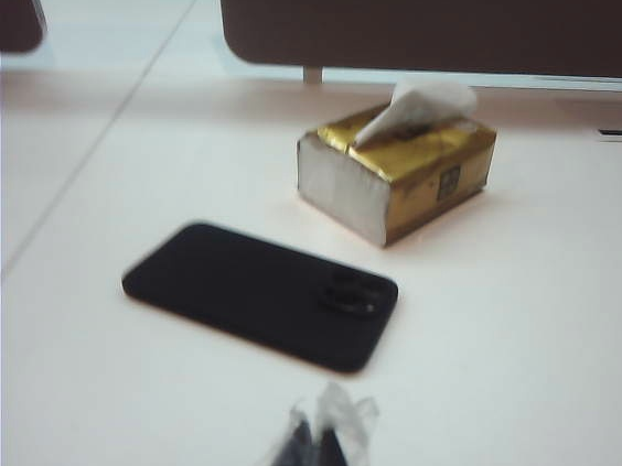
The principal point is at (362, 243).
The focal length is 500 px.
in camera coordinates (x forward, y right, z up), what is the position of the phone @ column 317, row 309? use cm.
(30.2, -2.7, -4.0)
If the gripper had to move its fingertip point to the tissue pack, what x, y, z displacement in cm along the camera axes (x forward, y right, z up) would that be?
(24.4, 2.6, 7.7)
